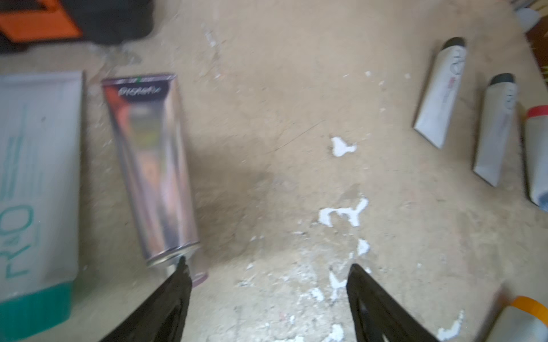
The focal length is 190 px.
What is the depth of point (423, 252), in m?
0.213
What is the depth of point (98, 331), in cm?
12.3
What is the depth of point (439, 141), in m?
0.254
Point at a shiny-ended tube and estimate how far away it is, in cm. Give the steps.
Location: (143, 100)
Opposite edges: (138, 75), (170, 265)
Size in pixels = √((170 - 138)² + (265 - 75)²) = 193 px
Actual size ≈ 14.3 cm
Depth = focal length × actual size / size in pixels = 190 × 14.3 / 193 = 14.1 cm
